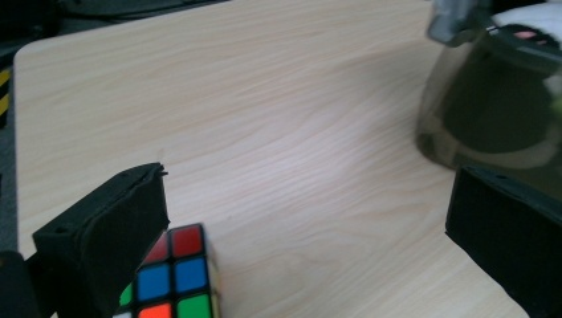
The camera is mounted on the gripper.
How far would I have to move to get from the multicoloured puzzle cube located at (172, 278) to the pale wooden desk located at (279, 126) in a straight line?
172 mm
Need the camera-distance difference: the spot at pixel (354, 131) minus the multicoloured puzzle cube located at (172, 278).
134 mm
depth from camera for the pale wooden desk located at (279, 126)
283 mm
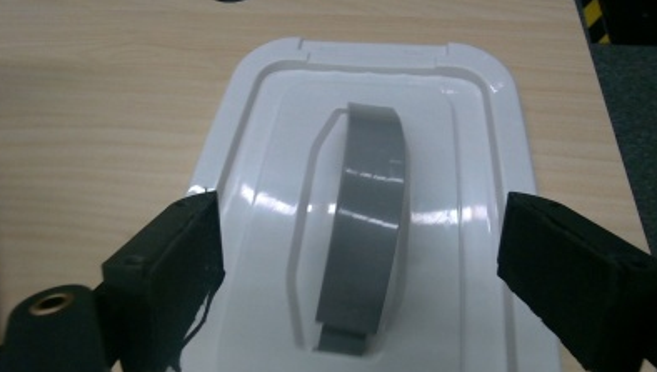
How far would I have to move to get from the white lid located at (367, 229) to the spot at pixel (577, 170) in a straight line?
130 mm
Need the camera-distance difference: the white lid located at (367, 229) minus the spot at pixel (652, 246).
-686 mm
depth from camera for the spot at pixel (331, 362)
152 mm
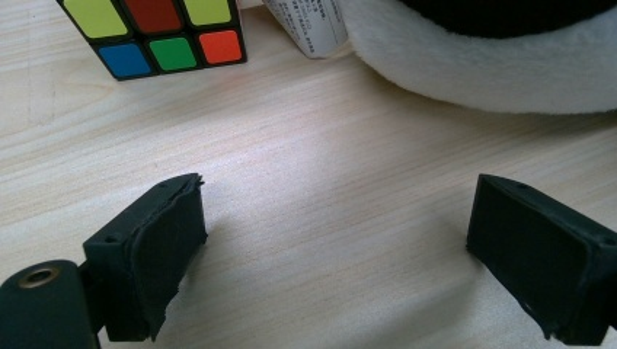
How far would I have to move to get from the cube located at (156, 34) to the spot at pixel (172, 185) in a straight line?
67 mm
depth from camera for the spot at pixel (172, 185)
82 mm
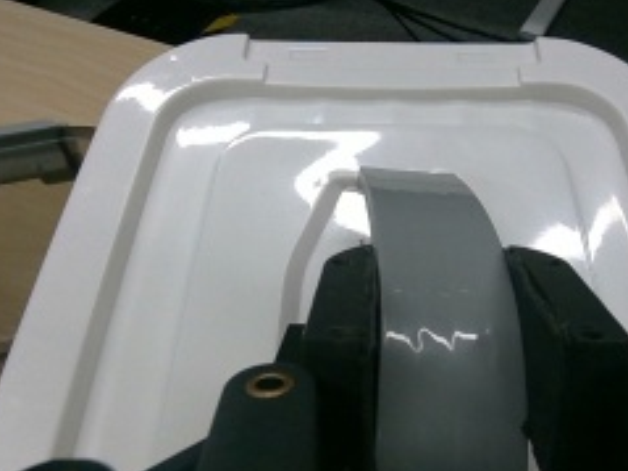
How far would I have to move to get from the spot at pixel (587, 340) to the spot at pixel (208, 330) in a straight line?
89 mm
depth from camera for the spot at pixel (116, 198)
154 mm
